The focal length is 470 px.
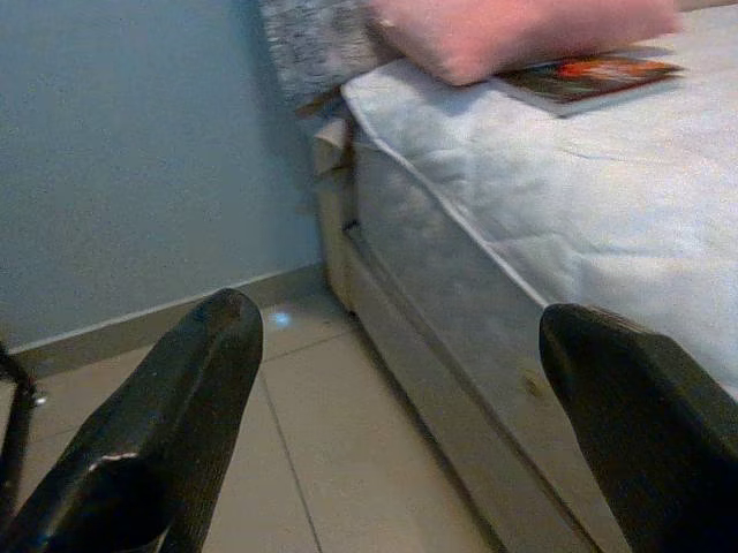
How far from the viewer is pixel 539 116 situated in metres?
0.49

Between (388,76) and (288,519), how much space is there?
0.71 meters

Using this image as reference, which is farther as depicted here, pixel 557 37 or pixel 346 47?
pixel 346 47

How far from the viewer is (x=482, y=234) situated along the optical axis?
1.465ft

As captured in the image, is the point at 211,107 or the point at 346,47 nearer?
the point at 346,47

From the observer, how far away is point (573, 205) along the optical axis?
1.273ft

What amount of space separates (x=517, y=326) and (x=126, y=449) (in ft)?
1.29

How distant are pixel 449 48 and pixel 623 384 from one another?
575 mm

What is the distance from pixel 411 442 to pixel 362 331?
299 millimetres

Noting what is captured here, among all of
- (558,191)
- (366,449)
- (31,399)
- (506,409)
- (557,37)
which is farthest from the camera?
(31,399)

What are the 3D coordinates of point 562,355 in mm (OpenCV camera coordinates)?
(39, 16, 94)

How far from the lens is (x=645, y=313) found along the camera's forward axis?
1.032ft

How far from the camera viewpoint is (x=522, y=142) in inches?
18.31

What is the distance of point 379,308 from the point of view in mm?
802

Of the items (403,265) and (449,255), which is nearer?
(449,255)

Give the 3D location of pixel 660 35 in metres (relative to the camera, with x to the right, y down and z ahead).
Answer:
(0.400, -0.331, 0.643)

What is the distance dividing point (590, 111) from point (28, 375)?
3.856 feet

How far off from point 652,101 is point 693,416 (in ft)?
1.82

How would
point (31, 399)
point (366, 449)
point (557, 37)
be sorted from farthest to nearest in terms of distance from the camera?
point (31, 399), point (366, 449), point (557, 37)

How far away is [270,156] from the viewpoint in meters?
0.96

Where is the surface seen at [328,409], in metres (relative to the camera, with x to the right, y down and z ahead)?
(-0.081, 0.262, 0.914)

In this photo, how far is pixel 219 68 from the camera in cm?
85.0

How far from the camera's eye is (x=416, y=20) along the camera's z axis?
580 millimetres
